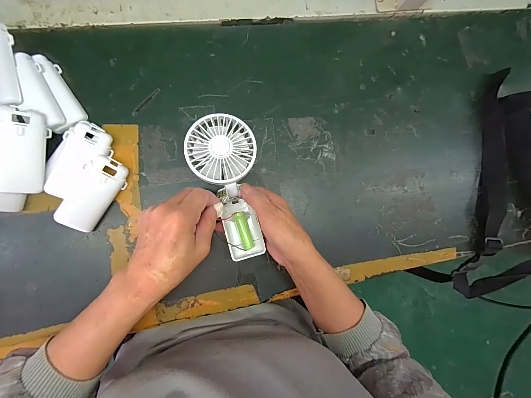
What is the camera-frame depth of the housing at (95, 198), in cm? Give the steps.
Edges: (115, 160), (65, 226)
Real size across the line of sight ≈ 10.3 cm
Apparent size = sqrt((115 - 65)^2 + (226 - 160)^2) = 83 px
Focal length ≈ 260 px
Distance = focal length * real size / apparent size = 260 * 10.3 / 83 = 32.3 cm
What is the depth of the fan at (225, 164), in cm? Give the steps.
Edges: (201, 117), (265, 253)
Real size across the line of sight ≈ 19.1 cm
Apparent size = sqrt((265 - 201)^2 + (253 - 117)^2) = 150 px
Distance = focal length * real size / apparent size = 260 * 19.1 / 150 = 33.1 cm
